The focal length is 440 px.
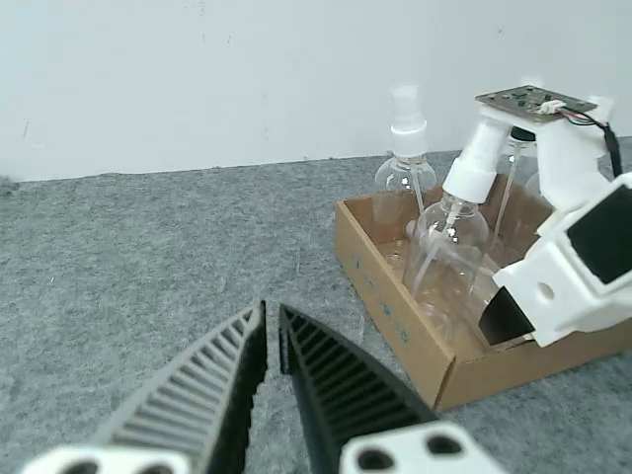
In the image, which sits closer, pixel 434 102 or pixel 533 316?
pixel 533 316

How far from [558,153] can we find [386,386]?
0.178 meters

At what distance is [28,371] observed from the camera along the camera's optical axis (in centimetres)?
28.5

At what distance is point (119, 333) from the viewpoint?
308mm

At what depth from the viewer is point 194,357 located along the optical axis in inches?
4.00

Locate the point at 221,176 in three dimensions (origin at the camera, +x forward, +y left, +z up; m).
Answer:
(0.477, 0.099, 0.069)

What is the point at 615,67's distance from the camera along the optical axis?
0.503 m

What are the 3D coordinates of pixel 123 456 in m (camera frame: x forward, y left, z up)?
(0.071, 0.030, -0.034)

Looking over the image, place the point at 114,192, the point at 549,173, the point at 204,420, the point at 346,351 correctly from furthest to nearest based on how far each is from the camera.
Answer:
1. the point at 114,192
2. the point at 549,173
3. the point at 346,351
4. the point at 204,420

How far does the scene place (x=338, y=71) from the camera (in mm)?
457

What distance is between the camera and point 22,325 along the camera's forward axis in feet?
1.033

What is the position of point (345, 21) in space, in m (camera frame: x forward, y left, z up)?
(0.428, -0.030, 0.210)

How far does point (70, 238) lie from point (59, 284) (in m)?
0.059

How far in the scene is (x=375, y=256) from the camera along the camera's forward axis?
292mm

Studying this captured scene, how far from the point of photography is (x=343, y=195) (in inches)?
17.73

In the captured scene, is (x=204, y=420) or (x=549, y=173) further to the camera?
(x=549, y=173)

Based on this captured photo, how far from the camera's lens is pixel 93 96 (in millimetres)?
435

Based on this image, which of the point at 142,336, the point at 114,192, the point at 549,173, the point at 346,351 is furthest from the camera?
the point at 114,192

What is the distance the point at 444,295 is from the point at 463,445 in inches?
9.48

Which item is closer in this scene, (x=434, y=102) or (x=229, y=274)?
(x=229, y=274)

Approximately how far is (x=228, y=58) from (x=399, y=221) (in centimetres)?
23.6

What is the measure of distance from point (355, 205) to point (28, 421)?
0.254 meters

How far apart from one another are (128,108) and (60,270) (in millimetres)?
180
